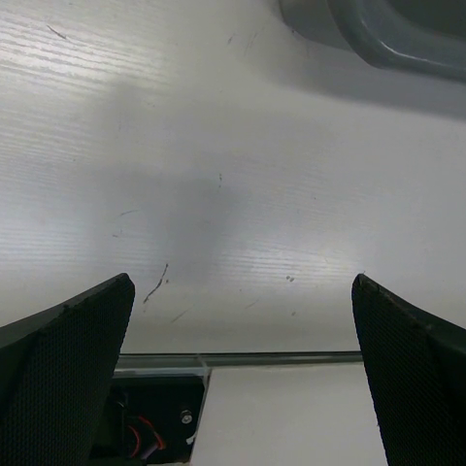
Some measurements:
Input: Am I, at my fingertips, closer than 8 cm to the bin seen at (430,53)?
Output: no
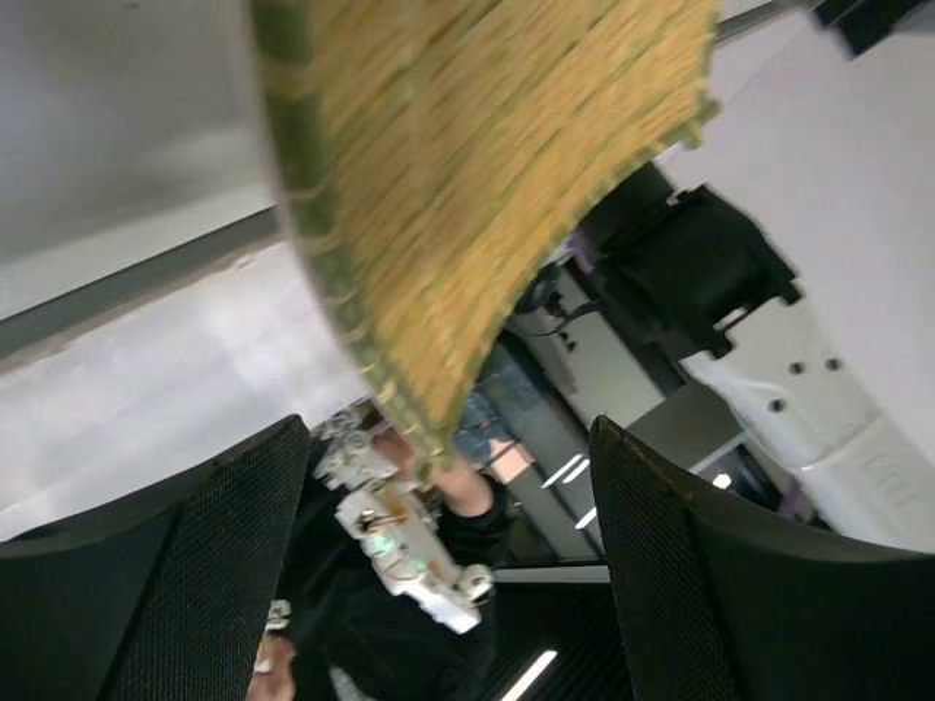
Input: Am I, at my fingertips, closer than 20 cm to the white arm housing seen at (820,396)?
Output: no
